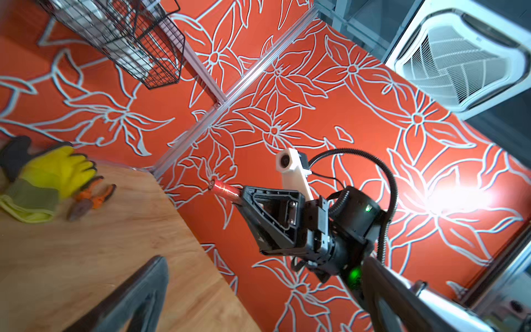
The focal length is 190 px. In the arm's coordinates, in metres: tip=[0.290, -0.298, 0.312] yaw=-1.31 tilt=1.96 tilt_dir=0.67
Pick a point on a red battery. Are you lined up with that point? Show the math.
Red battery: at (225, 188)
Where the gripper would land if lowered vertically: below the picture
Error right in the picture: about -0.057 m
Error up in the picture: about 0.117 m
Picture right, in the arm's axes = (cos(yaw), sin(yaw)) = (cos(-1.31), sin(-1.31)) = (0.258, -0.966)
Picture up, in the arm's axes = (-sin(yaw), cos(yaw)) = (0.966, 0.258)
Move = error right * picture right + error up * picture up = -0.057 * (0.258, -0.966) + 0.117 * (0.966, 0.258) = (0.098, 0.085) m
New position = tip + move = (0.290, -0.298) + (0.098, 0.085) = (0.388, -0.213) m
Distance to move = sqrt(0.098^2 + 0.085^2) = 0.130 m
Lined up (within 0.02 m)? 0.130 >= 0.02, so no
